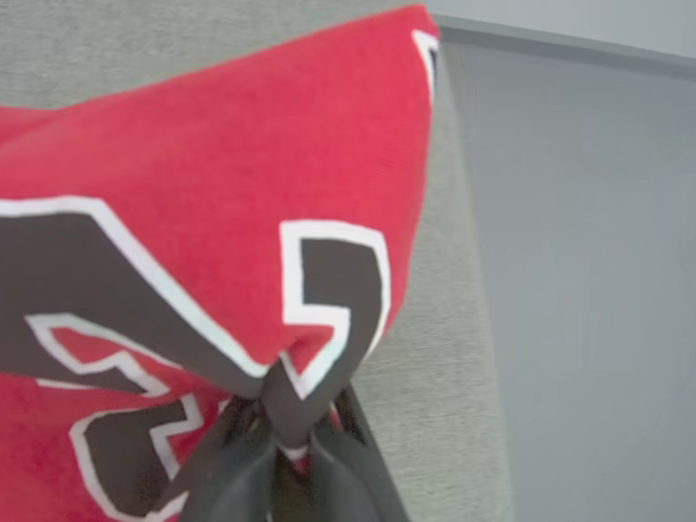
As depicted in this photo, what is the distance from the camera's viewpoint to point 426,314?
26.3cm

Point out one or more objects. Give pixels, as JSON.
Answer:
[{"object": "pale floor", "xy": [628, 323]}, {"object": "garment", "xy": [56, 323]}]

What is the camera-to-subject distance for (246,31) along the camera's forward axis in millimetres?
294

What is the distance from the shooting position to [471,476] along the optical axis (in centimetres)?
24.6

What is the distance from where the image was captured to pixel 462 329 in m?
0.270

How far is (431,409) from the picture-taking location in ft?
0.813

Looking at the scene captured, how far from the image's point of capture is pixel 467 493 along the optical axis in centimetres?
24.1

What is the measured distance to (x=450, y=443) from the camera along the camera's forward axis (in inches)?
9.70
